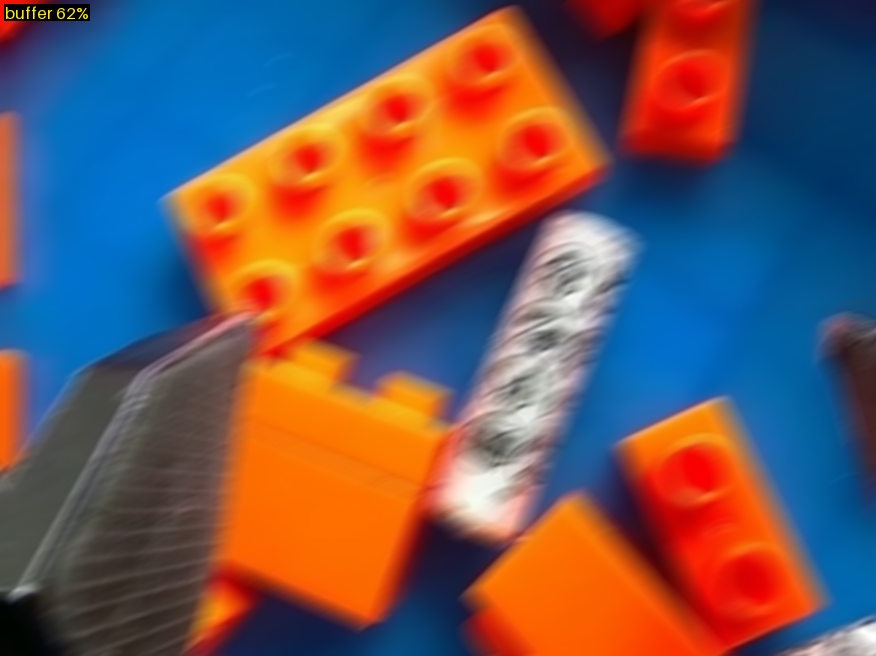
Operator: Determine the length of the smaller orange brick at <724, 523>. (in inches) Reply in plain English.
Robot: At full length, the smaller orange brick at <724, 523> measures close to 1.2in.
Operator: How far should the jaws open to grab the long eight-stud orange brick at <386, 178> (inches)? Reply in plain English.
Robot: For the long eight-stud orange brick at <386, 178>, the width is 1.3in.
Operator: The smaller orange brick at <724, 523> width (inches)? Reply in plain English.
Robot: The smaller orange brick at <724, 523> has a width of 0.6in.
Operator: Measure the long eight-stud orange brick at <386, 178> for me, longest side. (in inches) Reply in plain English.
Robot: The true length of the long eight-stud orange brick at <386, 178>, not its pixel size, is 2.5in.
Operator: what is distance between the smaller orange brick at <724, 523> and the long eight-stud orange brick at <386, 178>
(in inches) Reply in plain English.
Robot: Between the smaller orange brick at <724, 523> and the long eight-stud orange brick at <386, 178>, the distance is 2.9in.
